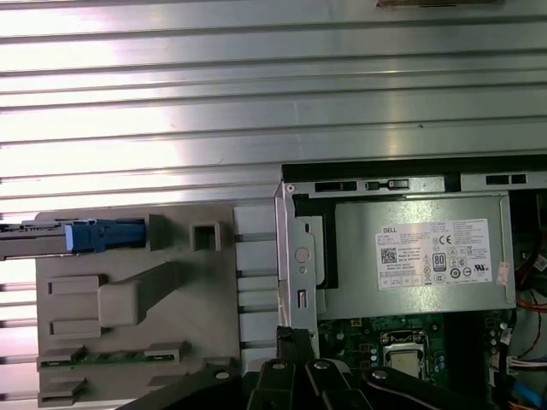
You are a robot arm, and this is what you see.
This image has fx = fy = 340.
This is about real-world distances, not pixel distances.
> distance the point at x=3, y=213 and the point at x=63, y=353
17.0 centimetres
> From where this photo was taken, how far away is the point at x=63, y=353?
34.6 centimetres
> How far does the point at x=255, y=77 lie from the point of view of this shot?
38.6 centimetres
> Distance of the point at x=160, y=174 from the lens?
38.0 centimetres
